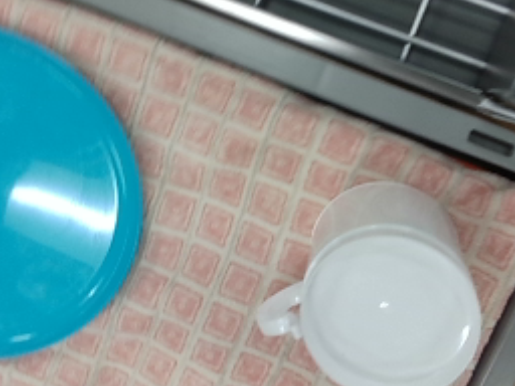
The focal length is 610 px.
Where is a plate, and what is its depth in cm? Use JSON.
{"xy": [19, 187], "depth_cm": 31.2}
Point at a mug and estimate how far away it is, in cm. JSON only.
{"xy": [397, 314], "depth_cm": 23.3}
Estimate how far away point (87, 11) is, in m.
0.292
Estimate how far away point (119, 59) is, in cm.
29.7
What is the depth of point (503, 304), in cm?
28.5
